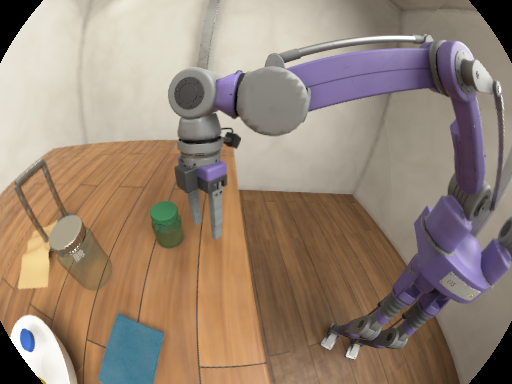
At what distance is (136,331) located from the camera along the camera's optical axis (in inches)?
6.09

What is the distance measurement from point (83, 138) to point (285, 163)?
233.7cm

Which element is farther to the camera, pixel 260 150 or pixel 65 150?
pixel 260 150

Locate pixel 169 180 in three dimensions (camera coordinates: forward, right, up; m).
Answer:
(0.507, -0.278, 0.037)

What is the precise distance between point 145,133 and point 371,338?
217.0 centimetres

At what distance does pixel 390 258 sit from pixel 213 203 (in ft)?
6.268

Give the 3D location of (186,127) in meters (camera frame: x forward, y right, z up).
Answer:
(0.197, -0.088, 0.082)

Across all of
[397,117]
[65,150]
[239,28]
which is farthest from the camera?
[397,117]

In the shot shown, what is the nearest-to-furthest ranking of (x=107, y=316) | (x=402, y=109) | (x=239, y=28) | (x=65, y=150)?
1. (x=107, y=316)
2. (x=65, y=150)
3. (x=239, y=28)
4. (x=402, y=109)

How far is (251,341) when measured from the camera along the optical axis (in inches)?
7.62

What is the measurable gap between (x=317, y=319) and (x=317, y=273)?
0.373 m

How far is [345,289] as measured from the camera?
1038mm

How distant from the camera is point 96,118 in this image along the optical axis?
111.8 cm

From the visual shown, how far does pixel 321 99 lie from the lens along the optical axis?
197mm

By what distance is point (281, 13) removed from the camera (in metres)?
0.907

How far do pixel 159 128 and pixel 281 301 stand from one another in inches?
68.38

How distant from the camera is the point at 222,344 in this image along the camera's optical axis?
183 millimetres

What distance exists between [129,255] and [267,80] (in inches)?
15.03

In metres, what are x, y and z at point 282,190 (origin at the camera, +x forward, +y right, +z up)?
(2.020, 0.313, 0.018)

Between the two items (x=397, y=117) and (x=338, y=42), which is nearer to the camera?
(x=338, y=42)

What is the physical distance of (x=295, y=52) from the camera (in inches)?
7.72

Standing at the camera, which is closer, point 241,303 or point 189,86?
point 189,86

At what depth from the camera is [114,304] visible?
0.179 meters
